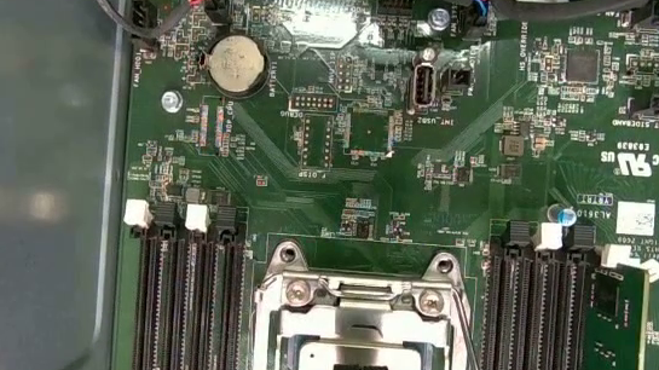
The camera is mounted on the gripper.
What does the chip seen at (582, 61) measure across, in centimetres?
The chip seen at (582, 61) is approximately 1 centimetre in width.

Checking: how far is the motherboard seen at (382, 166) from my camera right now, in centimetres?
The motherboard seen at (382, 166) has a depth from the camera of 17 centimetres.

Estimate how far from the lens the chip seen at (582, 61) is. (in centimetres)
The estimated depth of the chip seen at (582, 61) from the camera is 17 centimetres.

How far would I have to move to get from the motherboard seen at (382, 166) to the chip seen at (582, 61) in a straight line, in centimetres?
Straight-line distance, the motherboard seen at (382, 166) to the chip seen at (582, 61): 8 centimetres.

